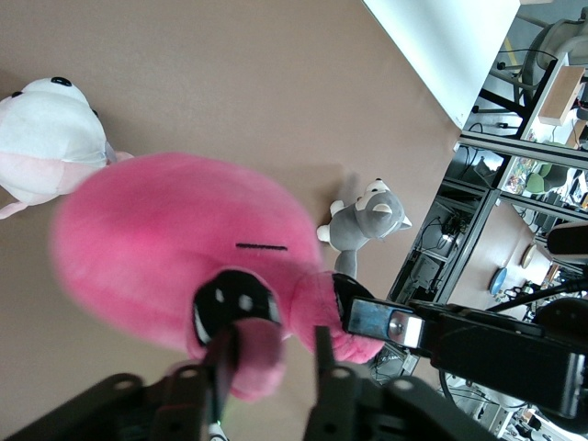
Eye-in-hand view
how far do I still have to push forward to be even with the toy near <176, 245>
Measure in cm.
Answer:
Approx. 7.2 centimeters
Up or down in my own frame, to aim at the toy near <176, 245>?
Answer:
Up
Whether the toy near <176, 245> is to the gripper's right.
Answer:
No
